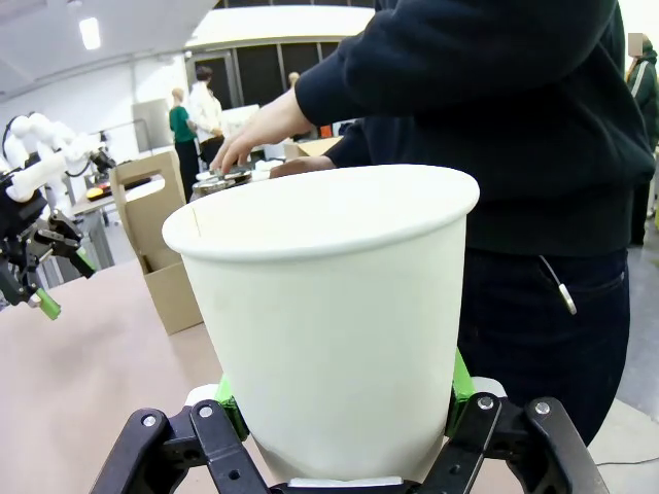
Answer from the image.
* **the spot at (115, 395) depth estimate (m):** 0.353
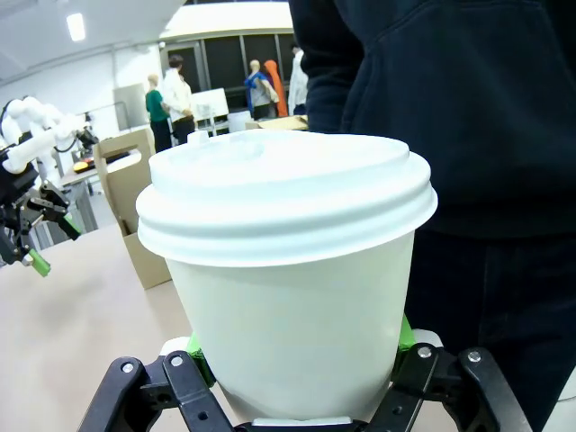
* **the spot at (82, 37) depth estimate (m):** 3.688
